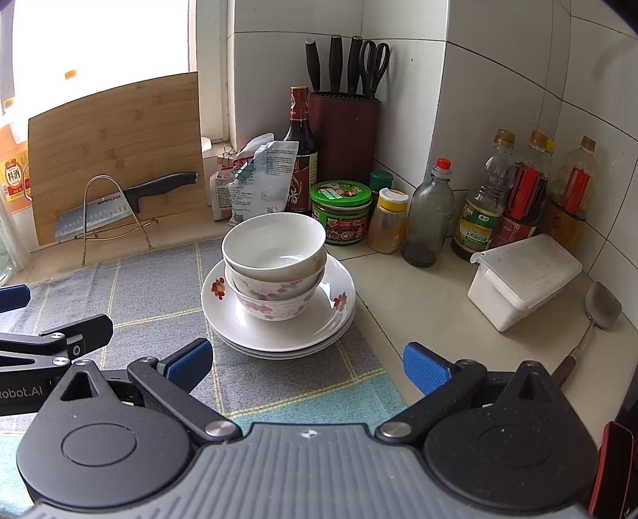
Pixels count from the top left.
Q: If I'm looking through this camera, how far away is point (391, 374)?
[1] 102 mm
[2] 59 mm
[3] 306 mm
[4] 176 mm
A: 3
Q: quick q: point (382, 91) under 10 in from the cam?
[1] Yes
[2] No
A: 2
